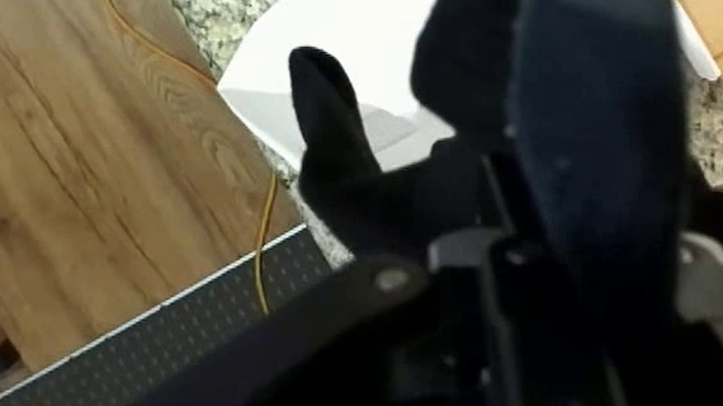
- Compute the norm of the vector from the sock at (603,45) to the spot at pixel (116,36). In metres, please. Return JSON.
- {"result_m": 1.50}
- Compute the norm of the vector from the spot at pixel (142,352) to the spot at pixel (220,1). In metres, please. Return JSON.
- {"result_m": 1.12}
- Compute the norm of the vector from the spot at pixel (0,294) to the spot at pixel (160,194). In metres, please. Return JSON.
- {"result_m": 0.34}
